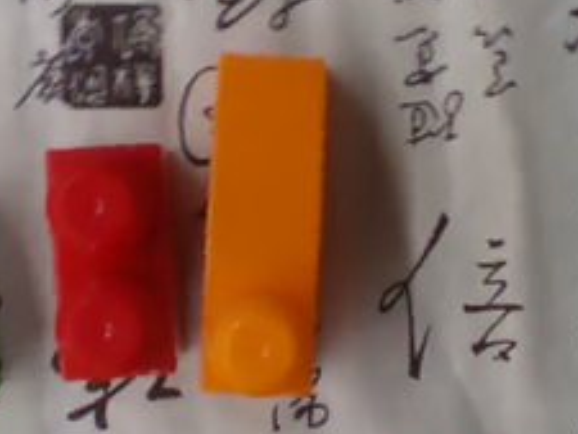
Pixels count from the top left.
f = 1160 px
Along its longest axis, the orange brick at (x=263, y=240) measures ten centimetres.
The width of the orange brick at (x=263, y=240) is three centimetres.
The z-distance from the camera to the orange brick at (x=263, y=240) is thirty-one centimetres.
